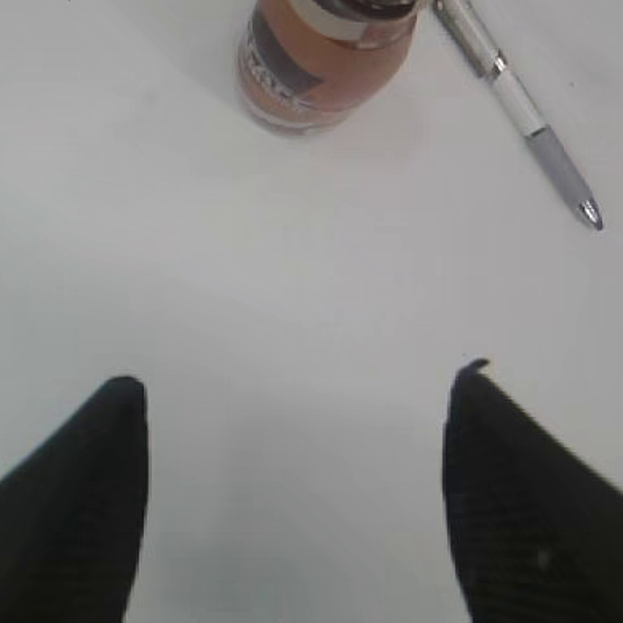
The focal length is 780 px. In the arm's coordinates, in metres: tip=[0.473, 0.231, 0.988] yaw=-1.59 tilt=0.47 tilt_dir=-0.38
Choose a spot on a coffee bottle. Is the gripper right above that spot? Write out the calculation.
Coffee bottle: pixel (339, 19)
Going straight down, the gripper lands at: (200, 331)
Error right in the image ≈ 0.032 m
Error up in the image ≈ 0.102 m
Image right, in the arm's axes = (cos(yaw), sin(yaw)) = (cos(-1.59), sin(-1.59)) = (-0.019, -1.000)
Image up, in the arm's axes = (-sin(yaw), cos(yaw)) = (1.000, -0.019)
Move = error right × image right + error up × image up = 0.032 × (-0.019, -1.000) + 0.102 × (1.000, -0.019) = (0.101, -0.034) m
Target = tip + move = (0.473, 0.231) + (0.101, -0.034) = (0.574, 0.197) m
Length of the move = √(0.101² + (-0.034)²) = 0.107 m
Lined up (within 0.02 m)? 0.107 ≥ 0.02, so no
